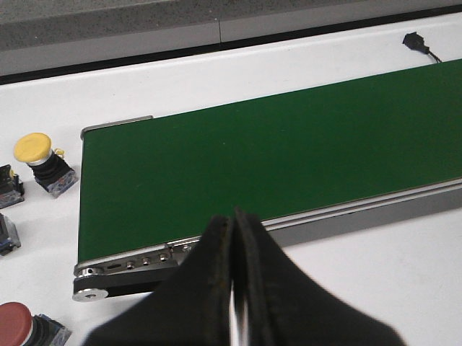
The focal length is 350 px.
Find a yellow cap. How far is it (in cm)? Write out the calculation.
Pixel: (32, 148)
Edges: (14, 147), (50, 147)
Size in the image = 50 − 14 = 36 px
Physical size ≈ 3.6 cm
Distance = focal length × physical size ÷ size in the image = 350 × 3.6 ÷ 36 = 35.0 cm
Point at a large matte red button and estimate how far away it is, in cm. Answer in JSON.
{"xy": [15, 313], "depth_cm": 27.1}
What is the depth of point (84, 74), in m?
0.543
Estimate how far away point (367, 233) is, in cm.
37.5
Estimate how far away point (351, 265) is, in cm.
35.7
